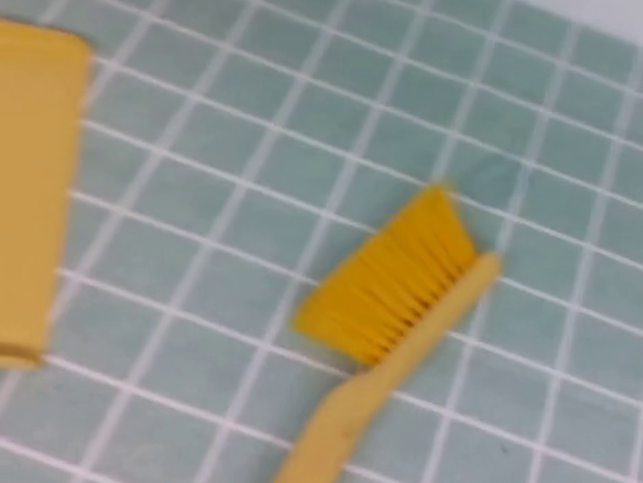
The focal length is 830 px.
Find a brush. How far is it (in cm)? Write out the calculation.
Pixel: (400, 293)
Endpoints: (300, 307), (400, 383)
Size in the image = √((400 − 300)² + (383 − 307)²) = 126 px
Physical size ≈ 5.8 cm
Distance from the camera = focal length × physical size / size in the image = 830 × 5.8 / 126 = 38.2 cm
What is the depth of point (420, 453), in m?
0.381
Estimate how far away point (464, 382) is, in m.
0.403
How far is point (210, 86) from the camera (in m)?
0.455
